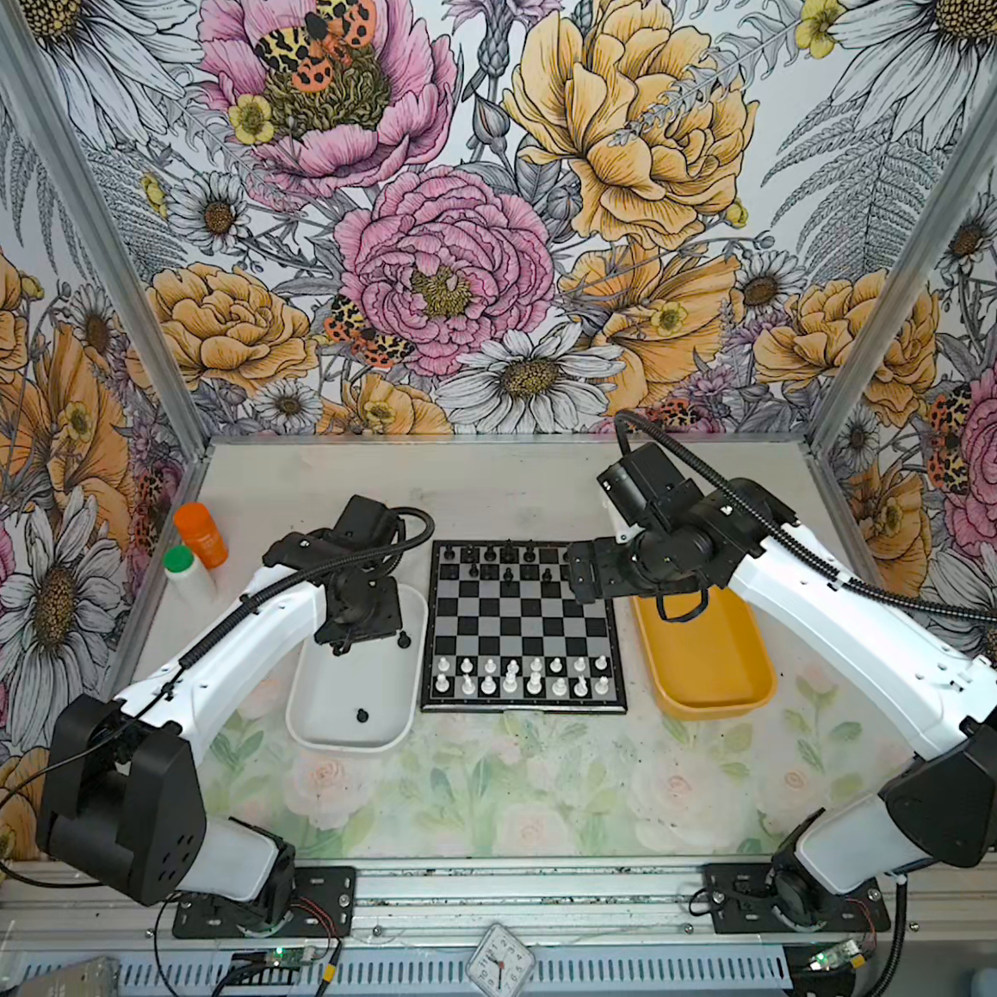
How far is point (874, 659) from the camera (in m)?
0.462
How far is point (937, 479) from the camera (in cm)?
97.8
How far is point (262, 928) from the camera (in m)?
0.705
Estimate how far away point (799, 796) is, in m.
0.835
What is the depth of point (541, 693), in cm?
90.3
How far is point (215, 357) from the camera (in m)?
1.147
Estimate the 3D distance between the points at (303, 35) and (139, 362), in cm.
57.0
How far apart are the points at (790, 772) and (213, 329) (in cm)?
109.7
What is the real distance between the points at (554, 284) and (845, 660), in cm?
74.7
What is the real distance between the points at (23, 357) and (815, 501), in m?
1.235
